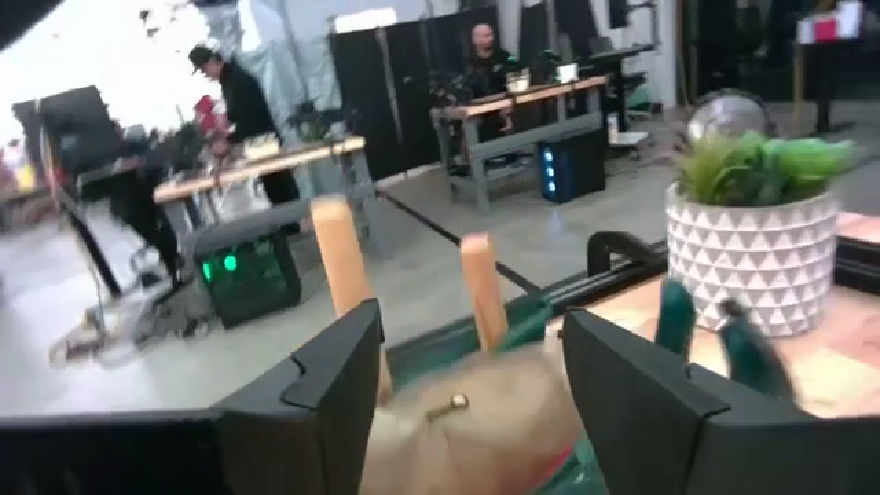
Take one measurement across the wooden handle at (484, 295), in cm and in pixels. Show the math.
True size ≈ 6.3 cm
Edges: (473, 234), (494, 347)
Size in the image = √((494 − 473)² + (347 − 234)²) = 115 px
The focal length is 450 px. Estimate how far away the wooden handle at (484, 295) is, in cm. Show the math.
Depth = focal length × true size / size in the image = 450 × 6.3 / 115 = 24.7 cm
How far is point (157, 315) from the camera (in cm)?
284.4
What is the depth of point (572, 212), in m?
3.212
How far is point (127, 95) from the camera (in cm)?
315.0
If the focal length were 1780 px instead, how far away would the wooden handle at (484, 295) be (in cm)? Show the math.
Depth = focal length × true size / size in the image = 1780 × 6.3 / 115 = 97.5 cm
